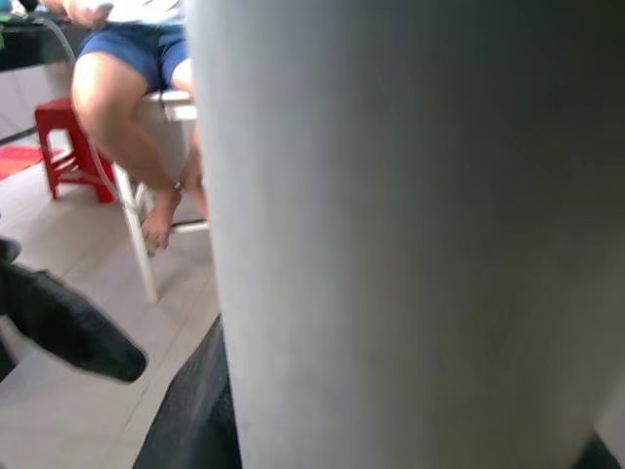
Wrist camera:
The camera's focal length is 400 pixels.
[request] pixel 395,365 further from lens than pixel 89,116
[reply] no
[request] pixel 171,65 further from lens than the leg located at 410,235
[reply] yes
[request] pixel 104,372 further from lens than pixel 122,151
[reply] no
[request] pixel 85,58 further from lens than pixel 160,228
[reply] no
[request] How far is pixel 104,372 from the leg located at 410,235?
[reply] ~6.5 in
